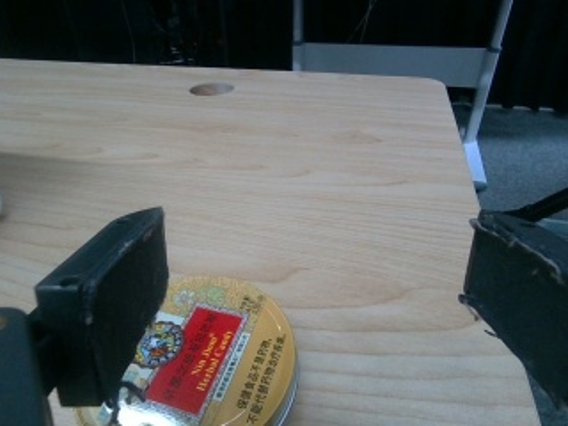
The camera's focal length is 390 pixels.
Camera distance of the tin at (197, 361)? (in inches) Approximately 4.8 inches.
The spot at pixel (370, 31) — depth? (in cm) Approximately 169.0 centimetres.
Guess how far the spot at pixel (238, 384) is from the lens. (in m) Approximately 0.115 metres.
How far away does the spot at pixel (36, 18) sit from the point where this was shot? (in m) Approximately 1.523 metres.
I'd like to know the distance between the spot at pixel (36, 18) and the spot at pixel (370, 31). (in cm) Approximately 138.3 centimetres.
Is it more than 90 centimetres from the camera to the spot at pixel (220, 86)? No.
